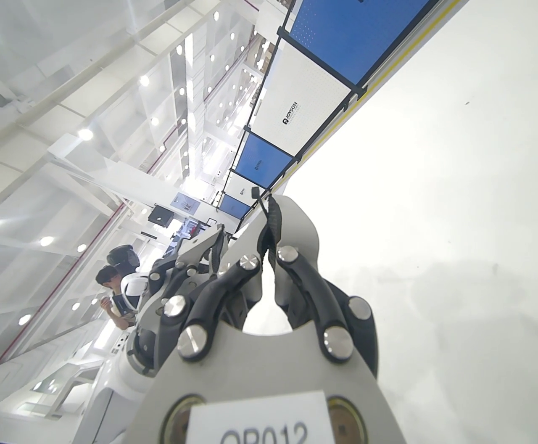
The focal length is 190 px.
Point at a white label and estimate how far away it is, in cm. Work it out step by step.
Pixel: (256, 416)
Edges: (189, 417), (329, 417)
Apparent size = 329 - 189 = 140 px
Physical size ~ 3.5 cm
Depth = focal length * physical size / apparent size = 190 * 3.5 / 140 = 4.8 cm
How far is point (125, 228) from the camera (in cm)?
543.0
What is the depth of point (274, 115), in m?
2.70
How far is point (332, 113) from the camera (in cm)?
241.3
